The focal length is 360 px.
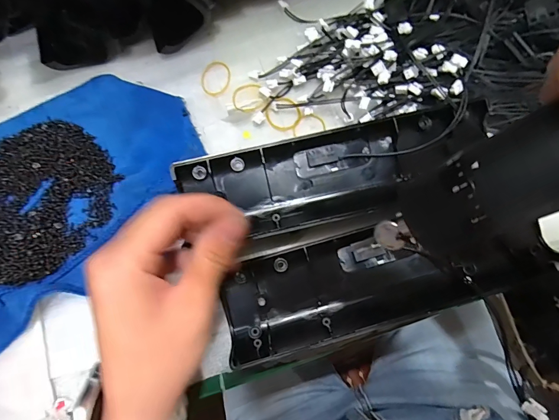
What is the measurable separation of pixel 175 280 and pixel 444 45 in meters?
0.268

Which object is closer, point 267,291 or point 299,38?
point 267,291

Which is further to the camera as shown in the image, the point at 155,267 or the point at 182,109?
the point at 182,109

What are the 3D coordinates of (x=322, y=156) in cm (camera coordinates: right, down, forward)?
(3.4, -4.2, 28.4)

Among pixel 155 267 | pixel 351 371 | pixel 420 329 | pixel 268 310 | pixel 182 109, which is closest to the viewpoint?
pixel 155 267

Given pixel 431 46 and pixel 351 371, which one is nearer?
pixel 431 46

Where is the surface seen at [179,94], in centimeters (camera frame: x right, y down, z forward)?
(-8.7, -10.0, 31.3)

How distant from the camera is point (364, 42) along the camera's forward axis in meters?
0.288

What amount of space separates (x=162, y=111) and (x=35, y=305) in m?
0.179

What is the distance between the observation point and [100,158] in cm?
30.0

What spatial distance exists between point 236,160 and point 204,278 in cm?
11.6

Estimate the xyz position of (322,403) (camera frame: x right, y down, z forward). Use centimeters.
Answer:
(5.2, 23.5, 43.9)

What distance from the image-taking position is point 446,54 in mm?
286

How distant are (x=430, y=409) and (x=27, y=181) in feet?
1.496

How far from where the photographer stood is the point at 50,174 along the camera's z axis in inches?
11.65

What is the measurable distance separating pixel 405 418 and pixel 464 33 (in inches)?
15.06

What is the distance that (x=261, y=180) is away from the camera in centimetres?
29.0

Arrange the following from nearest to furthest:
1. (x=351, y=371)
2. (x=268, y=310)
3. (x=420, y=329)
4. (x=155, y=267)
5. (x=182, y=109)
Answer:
(x=155, y=267) → (x=268, y=310) → (x=182, y=109) → (x=420, y=329) → (x=351, y=371)

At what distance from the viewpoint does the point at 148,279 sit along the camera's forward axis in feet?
0.561

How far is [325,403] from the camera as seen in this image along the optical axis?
1.437 ft

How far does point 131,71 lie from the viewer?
0.321 metres

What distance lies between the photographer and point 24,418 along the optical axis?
0.261m

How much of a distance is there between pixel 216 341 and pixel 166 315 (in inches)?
4.27
